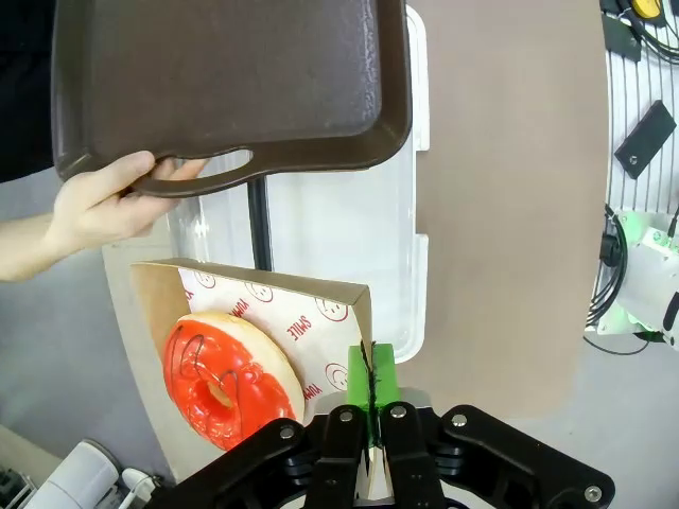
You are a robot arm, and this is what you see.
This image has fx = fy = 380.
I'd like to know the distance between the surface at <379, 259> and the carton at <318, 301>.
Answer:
Straight line: 0.33m.
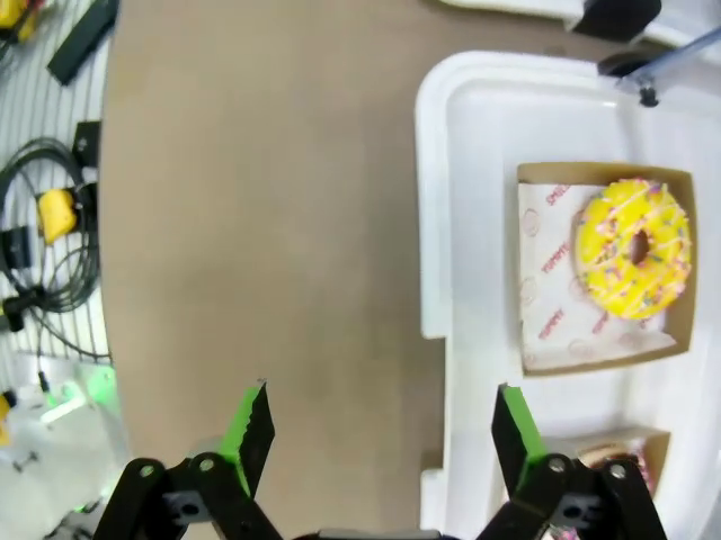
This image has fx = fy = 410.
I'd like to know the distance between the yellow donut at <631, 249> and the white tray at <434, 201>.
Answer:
Straight line: 0.14m.
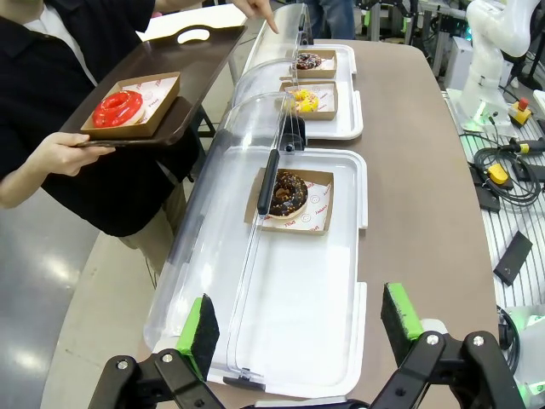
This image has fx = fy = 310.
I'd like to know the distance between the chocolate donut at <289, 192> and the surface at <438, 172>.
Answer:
Straight line: 0.32m.
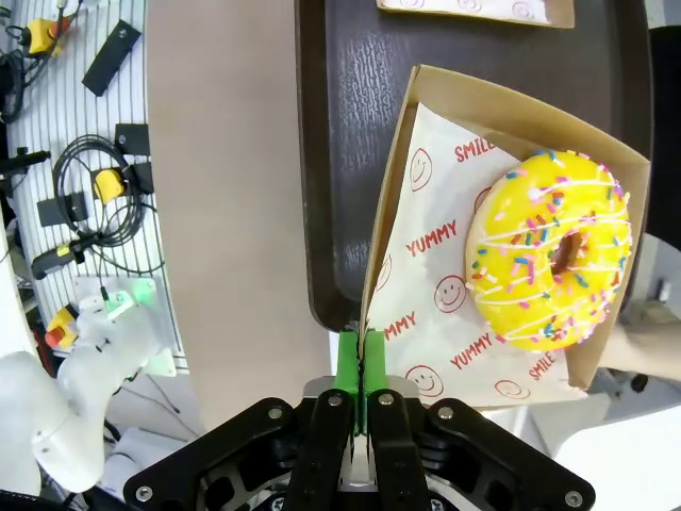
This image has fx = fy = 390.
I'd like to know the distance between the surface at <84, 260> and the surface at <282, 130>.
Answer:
Straight line: 0.54m.
